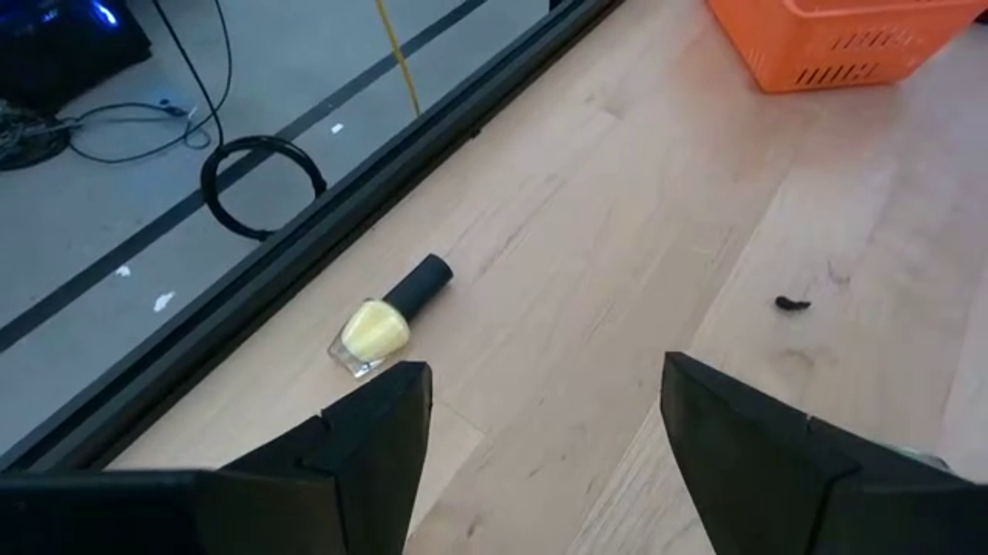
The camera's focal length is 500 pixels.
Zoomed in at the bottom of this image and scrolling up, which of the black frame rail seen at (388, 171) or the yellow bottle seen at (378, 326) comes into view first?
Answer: the yellow bottle
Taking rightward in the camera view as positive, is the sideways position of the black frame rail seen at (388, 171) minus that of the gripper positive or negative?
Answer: negative
